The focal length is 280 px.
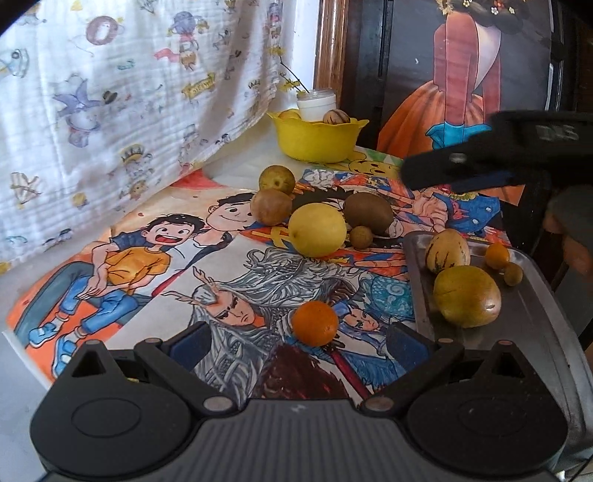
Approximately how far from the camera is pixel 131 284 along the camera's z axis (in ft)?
0.728

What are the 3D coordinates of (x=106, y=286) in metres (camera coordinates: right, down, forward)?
(-0.181, 0.027, 0.210)

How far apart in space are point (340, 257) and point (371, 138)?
0.715m

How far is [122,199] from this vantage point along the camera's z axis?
0.254 m

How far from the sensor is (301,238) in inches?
10.30

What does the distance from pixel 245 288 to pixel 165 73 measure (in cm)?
26.1

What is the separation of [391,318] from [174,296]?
0.586 feet

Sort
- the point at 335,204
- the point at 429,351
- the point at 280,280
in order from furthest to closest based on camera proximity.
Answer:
1. the point at 335,204
2. the point at 280,280
3. the point at 429,351

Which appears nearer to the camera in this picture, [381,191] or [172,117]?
[172,117]

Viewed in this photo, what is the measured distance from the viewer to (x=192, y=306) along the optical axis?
19.5 cm

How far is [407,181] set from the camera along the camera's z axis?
0.128m

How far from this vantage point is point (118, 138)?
21.7 centimetres

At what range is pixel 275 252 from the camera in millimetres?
282

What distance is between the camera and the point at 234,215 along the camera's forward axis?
35.1 cm

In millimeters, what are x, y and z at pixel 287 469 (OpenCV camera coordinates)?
(-2, 37, 38)

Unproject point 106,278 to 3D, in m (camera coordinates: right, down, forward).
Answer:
(-0.188, 0.020, 0.220)

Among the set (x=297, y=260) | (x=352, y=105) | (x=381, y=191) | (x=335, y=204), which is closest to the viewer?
(x=297, y=260)

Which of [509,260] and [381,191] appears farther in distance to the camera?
[381,191]

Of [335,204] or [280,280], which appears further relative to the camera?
[335,204]

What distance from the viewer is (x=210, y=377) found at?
5.89 inches

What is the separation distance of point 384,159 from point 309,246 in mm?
474

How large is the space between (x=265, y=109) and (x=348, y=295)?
1.522ft

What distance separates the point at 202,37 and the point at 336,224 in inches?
11.90
